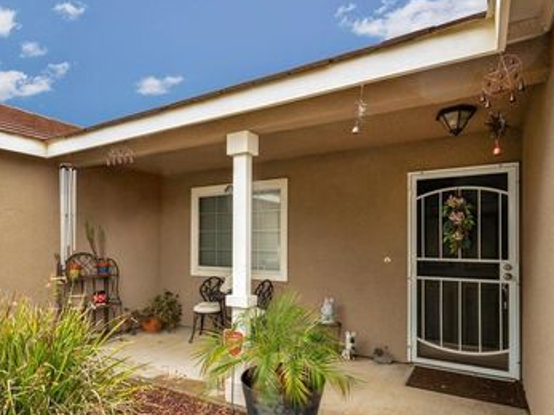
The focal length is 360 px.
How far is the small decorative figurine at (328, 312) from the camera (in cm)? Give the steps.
Endpoints: (328, 297), (327, 323)
Actual span ≈ 33.8 cm
Span in the image = sqrt((328 - 327)^2 + (323 - 297)^2) = 26 px
Depth = focal length * actual span / span in the image = 360 * 33.8 / 26 = 468.0 cm
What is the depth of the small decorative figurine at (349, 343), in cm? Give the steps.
Endpoints: (351, 331), (348, 360)
Actual span ≈ 36.6 cm
Span in the image = sqrt((351 - 348)^2 + (360 - 331)^2) = 29 px
Depth = focal length * actual span / span in the image = 360 * 36.6 / 29 = 454.3 cm
